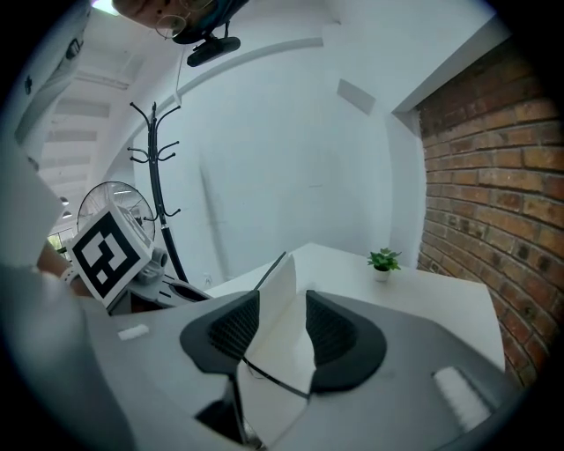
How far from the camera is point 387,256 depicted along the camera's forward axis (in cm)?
33.1

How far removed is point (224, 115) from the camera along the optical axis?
0.746 meters

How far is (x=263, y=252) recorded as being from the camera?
3.011 feet

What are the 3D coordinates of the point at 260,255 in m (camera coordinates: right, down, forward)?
(-0.149, 0.226, 0.930)

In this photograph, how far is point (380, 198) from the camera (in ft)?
2.090

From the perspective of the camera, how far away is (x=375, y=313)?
59mm

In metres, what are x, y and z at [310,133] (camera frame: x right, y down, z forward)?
(0.172, -0.532, 0.677)

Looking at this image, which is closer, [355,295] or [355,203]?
[355,295]

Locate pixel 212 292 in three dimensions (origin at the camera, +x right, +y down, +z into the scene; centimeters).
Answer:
(-24.1, 23.8, 40.8)

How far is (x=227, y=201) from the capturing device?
891 millimetres

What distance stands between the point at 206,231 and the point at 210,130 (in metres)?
0.780

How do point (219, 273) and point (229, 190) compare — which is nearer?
point (229, 190)

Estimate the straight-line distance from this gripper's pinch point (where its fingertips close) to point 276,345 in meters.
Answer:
0.221

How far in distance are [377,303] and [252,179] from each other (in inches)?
33.74

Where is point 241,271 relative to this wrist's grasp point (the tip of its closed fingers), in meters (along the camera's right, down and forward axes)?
(-0.307, 0.327, 0.900)

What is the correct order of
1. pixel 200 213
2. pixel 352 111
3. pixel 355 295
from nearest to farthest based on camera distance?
pixel 355 295 → pixel 352 111 → pixel 200 213

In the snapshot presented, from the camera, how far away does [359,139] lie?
62.0 cm

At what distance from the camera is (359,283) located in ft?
1.174

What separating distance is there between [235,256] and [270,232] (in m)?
0.360

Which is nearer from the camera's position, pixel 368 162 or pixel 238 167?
pixel 368 162

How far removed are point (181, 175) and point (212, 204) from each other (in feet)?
1.404

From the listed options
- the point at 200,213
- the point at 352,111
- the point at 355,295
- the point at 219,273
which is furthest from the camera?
the point at 219,273

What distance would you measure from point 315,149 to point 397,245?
696 mm

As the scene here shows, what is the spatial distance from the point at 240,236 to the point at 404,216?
1016 mm

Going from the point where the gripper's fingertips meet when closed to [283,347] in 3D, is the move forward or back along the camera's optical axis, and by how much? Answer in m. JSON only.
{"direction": "forward", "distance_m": 0.103}

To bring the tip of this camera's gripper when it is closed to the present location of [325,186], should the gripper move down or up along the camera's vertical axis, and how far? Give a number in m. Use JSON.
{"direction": "up", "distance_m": 0.274}

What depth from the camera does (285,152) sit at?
29.00 inches
